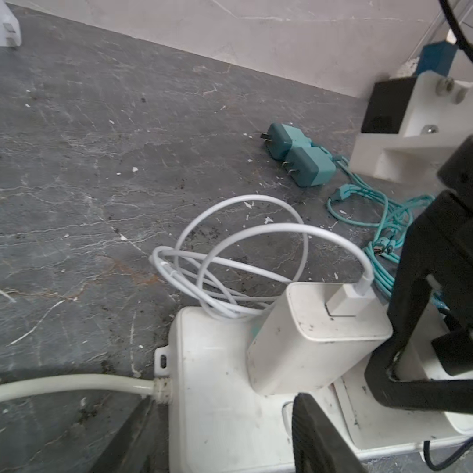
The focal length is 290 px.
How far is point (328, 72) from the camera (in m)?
0.628
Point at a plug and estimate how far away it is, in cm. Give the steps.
Pixel: (284, 137)
Opposite edges: (266, 147), (300, 130)
Apparent size = sqrt((300 - 266)^2 + (147 - 130)^2) = 38 px
Real size: about 4.8 cm
Depth = focal length * real size / apparent size = 290 * 4.8 / 38 = 36.6 cm
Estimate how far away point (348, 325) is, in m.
0.118
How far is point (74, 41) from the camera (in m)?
0.372
